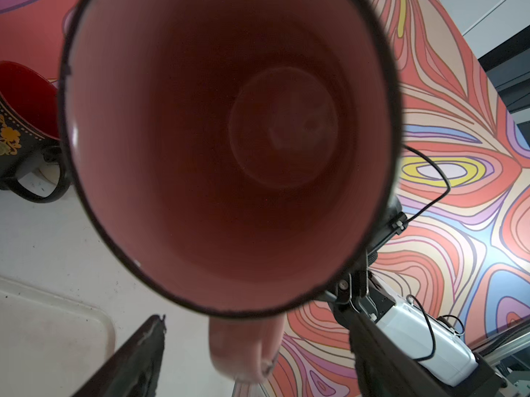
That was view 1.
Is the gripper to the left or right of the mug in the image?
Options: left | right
right
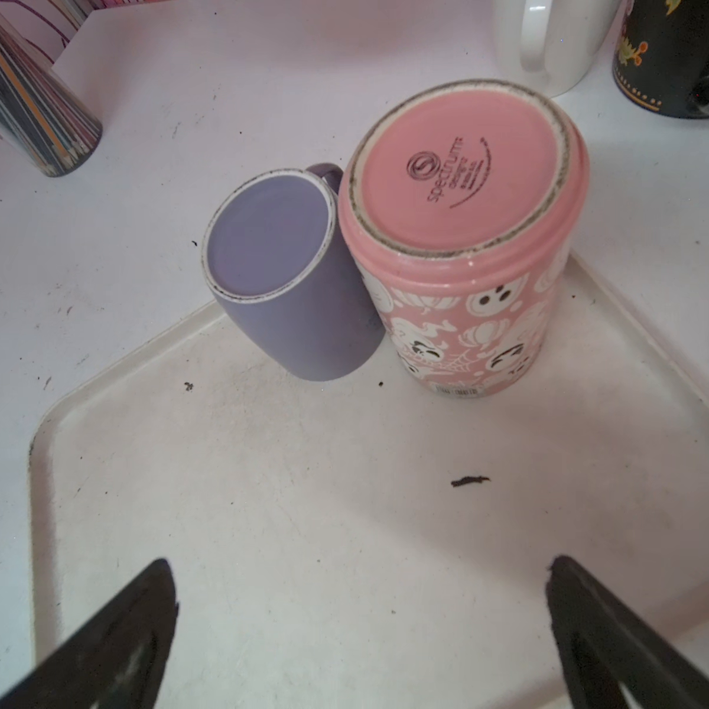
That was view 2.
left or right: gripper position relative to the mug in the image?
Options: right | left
left
